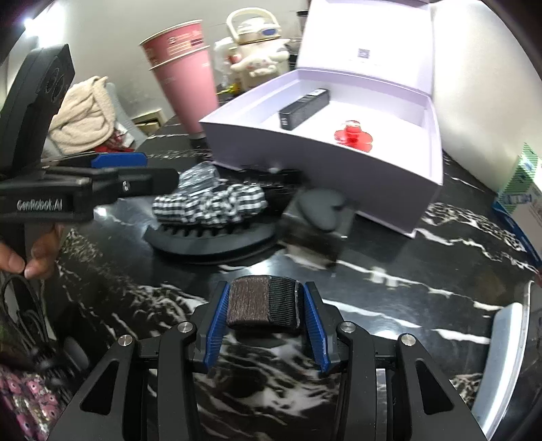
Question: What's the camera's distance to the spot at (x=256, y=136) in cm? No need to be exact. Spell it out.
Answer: Sixteen centimetres.

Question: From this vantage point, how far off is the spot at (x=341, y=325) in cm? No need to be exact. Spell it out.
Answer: Seven centimetres.

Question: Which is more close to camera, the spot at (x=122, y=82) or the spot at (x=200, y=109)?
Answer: The spot at (x=200, y=109).

